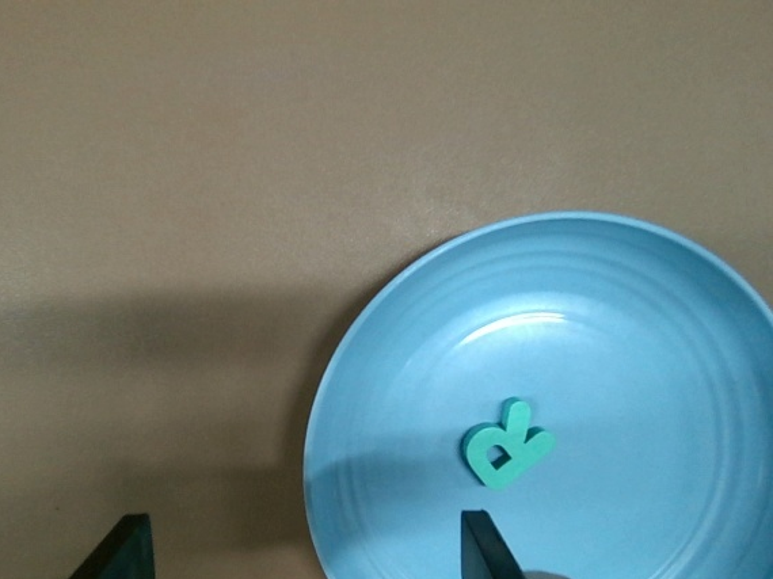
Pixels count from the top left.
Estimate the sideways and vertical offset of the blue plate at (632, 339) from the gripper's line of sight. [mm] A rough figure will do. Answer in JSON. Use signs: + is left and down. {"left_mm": -131, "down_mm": -48}
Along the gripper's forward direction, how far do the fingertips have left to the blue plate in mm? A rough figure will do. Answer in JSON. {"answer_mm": 56}
